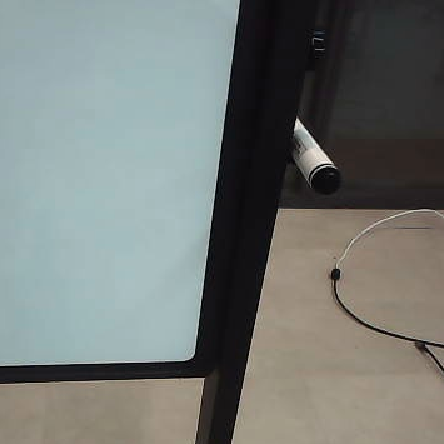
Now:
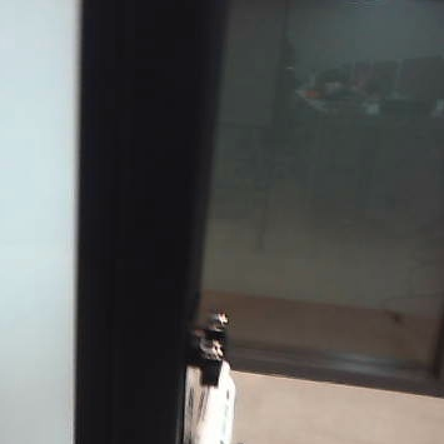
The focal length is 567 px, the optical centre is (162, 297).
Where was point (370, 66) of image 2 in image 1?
out of view
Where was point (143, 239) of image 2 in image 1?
out of view
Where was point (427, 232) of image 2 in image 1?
hidden
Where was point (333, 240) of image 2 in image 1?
hidden
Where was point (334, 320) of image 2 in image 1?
hidden
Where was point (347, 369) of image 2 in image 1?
hidden
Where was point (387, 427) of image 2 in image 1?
hidden
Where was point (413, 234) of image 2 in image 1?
hidden
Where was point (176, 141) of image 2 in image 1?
out of view
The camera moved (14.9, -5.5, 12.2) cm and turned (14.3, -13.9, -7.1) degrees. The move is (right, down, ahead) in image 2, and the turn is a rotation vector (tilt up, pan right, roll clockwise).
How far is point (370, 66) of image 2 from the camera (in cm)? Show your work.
In image 1: out of view, so can't triangulate
Estimated depth: about 155.7 cm
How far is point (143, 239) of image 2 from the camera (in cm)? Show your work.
In image 1: out of view, so can't triangulate
Estimated depth: about 15.4 cm
